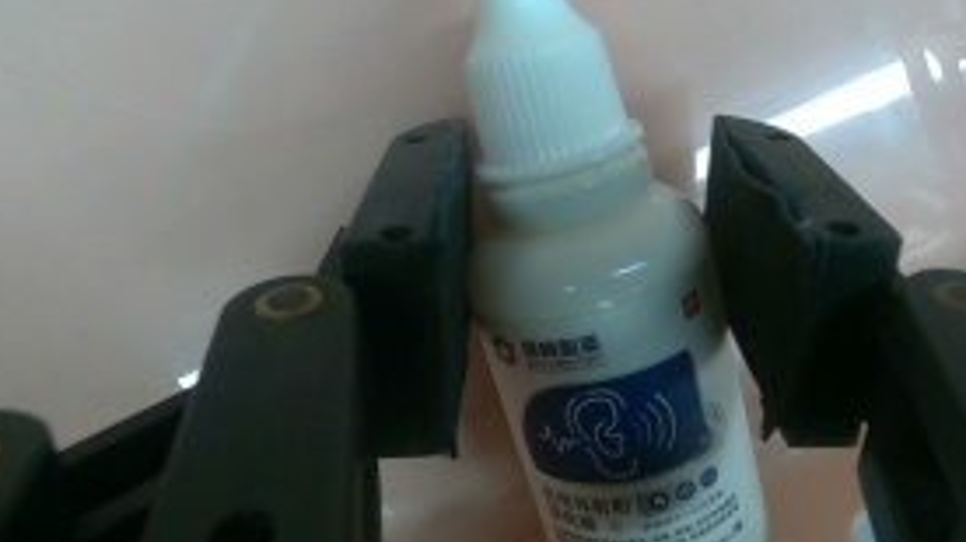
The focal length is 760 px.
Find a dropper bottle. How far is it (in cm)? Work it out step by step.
Pixel: (607, 351)
Opposite edges: (477, 313), (704, 255)
Span in the image = √((704 - 477)² + (313 - 255)²) = 234 px
True span ≈ 2.8 cm
Depth = focal length × true span / span in the image = 760 × 2.8 / 234 = 9.1 cm
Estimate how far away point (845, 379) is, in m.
0.081
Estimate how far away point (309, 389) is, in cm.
6.3
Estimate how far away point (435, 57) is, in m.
0.100
